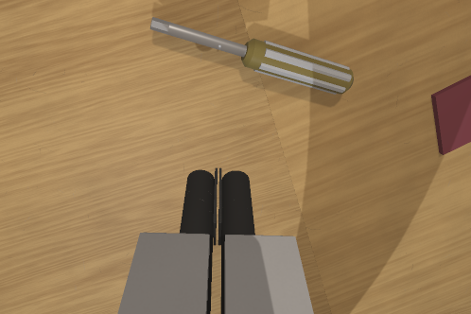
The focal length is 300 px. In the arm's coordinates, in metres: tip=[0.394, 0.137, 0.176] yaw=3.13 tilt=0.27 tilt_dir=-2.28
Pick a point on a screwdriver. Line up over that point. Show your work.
Screwdriver: at (270, 59)
Going straight down, the gripper lands at: (199, 123)
Error right in the image ~ 0.041 m
Error up in the image ~ 0.044 m
Image right, in the arm's axes = (cos(yaw), sin(yaw)) = (cos(3.13), sin(3.13)) = (-1.000, 0.012)
Image up, in the arm's axes = (-sin(yaw), cos(yaw)) = (-0.012, -1.000)
Move = error right * image right + error up * image up = 0.041 * (-1.000, 0.012) + 0.044 * (-0.012, -1.000) = (-0.042, -0.044) m
Target = tip + move = (0.394, 0.137) + (-0.042, -0.044) = (0.352, 0.093) m
Length of the move = sqrt((-0.042)**2 + (-0.044)**2) = 0.061 m
Lined up already (within 0.02 m)? 0.061 >= 0.02, so no
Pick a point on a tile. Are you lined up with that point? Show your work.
Tile: at (456, 113)
Going straight down, the gripper lands at: (199, 123)
Error right in the image ~ 0.199 m
Error up in the image ~ 0.000 m
Image right, in the arm's axes = (cos(yaw), sin(yaw)) = (cos(3.13), sin(3.13)) = (-1.000, 0.012)
Image up, in the arm's axes = (-sin(yaw), cos(yaw)) = (-0.012, -1.000)
Move = error right * image right + error up * image up = 0.199 * (-1.000, 0.012) + 0.000 * (-0.012, -1.000) = (-0.199, 0.002) m
Target = tip + move = (0.394, 0.137) + (-0.199, 0.002) = (0.195, 0.139) m
Length of the move = sqrt((-0.199)**2 + 0.002**2) = 0.199 m
Lined up (within 0.02 m)? 0.199 >= 0.02, so no
